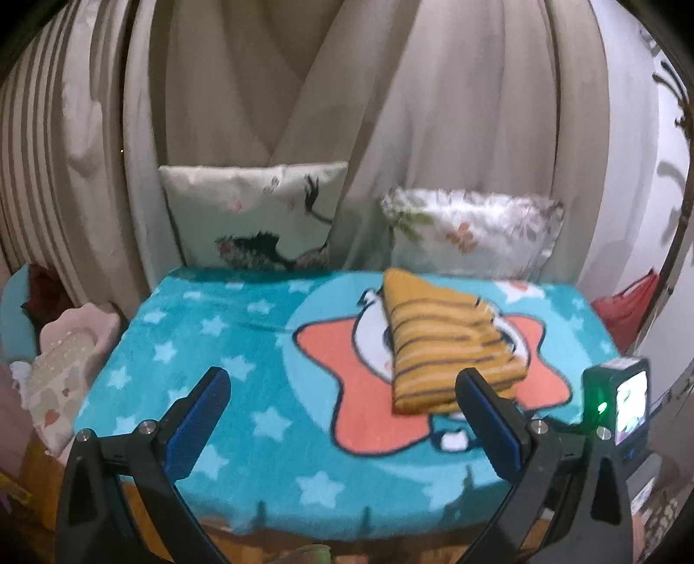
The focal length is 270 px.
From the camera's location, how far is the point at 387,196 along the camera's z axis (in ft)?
1.766

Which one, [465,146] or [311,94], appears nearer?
[311,94]

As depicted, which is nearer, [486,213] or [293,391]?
[293,391]

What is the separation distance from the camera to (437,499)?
0.237 m

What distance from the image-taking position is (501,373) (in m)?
0.332

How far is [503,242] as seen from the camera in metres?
0.550

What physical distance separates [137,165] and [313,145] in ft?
1.331

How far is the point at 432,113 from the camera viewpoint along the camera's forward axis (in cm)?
44.6

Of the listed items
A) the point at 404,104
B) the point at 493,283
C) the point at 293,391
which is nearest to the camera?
the point at 293,391

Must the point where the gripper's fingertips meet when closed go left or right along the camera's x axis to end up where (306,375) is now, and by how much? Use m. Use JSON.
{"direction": "left", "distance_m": 0.056}

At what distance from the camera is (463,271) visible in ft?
2.003

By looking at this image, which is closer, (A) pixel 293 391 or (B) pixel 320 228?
(A) pixel 293 391

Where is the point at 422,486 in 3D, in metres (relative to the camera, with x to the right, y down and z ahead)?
(0.097, 0.241, 0.254)

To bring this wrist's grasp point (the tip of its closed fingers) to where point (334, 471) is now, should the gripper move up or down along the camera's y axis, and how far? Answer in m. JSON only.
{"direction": "down", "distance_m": 0.187}

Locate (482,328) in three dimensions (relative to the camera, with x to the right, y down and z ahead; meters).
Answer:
(0.235, 0.064, 0.403)

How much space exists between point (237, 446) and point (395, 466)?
207 millimetres

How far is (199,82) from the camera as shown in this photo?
1.208 ft

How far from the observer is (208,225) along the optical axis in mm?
486

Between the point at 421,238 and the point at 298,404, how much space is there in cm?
42.6

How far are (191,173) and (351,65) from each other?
370 millimetres

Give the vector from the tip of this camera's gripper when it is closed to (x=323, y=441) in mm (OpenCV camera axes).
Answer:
(-25, 161, 178)

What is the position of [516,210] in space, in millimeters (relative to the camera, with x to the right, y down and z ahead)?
(422, -196, 529)

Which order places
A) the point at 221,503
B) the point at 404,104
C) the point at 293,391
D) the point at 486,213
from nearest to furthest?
the point at 221,503 < the point at 293,391 < the point at 404,104 < the point at 486,213

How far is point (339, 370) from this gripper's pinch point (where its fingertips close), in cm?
29.1

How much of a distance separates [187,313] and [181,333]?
0.057m

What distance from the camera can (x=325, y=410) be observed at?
34.9cm

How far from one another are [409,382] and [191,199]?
0.502m
